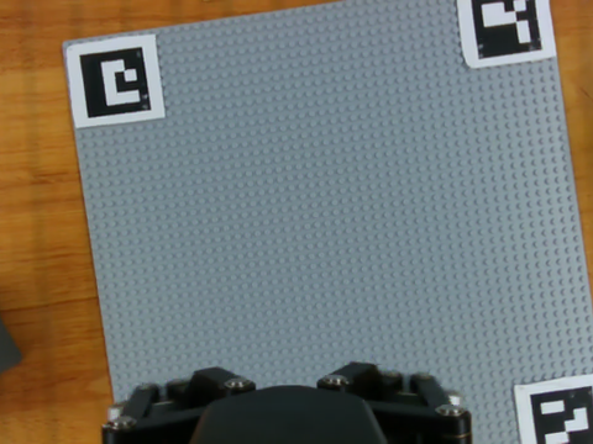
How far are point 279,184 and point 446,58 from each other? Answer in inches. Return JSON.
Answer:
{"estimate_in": 6.5}
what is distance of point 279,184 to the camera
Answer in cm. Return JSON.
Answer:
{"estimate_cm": 44.5}
